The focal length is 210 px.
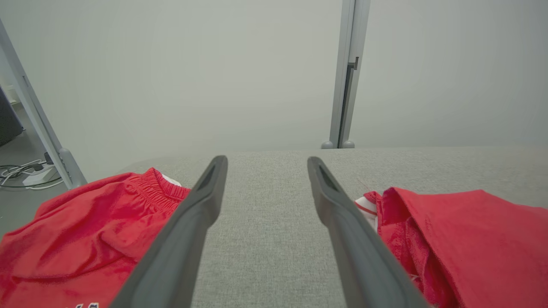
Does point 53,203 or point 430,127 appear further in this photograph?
point 430,127

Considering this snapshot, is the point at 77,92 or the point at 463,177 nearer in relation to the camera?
the point at 463,177

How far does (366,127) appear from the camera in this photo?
26.62 inches

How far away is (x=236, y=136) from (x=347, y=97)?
1.218ft

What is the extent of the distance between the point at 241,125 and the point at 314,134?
0.792ft

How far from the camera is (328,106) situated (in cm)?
64.3

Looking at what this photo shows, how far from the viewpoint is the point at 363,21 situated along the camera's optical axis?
1.752 ft

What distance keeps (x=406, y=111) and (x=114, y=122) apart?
3.114 feet

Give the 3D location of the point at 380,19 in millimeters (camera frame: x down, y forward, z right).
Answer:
(-332, 528, 276)

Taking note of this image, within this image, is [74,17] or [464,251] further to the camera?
[74,17]

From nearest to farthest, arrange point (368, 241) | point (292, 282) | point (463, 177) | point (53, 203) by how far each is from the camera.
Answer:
point (368, 241) < point (292, 282) < point (53, 203) < point (463, 177)

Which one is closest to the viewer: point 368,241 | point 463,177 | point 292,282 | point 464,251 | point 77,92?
point 368,241

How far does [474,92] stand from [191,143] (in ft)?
2.96

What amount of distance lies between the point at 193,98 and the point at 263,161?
15.36 inches

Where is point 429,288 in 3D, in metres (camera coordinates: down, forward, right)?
(0.095, 0.135, 0.105)

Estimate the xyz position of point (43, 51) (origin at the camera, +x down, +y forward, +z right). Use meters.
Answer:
(-0.288, 0.586, -0.688)

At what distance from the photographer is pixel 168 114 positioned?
0.67 meters

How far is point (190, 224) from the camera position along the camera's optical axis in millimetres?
66

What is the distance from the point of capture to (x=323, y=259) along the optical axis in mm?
201

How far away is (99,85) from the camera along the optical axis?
634mm

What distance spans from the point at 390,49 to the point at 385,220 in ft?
1.79

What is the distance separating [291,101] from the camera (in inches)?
25.17

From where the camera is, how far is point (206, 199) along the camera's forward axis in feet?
0.24
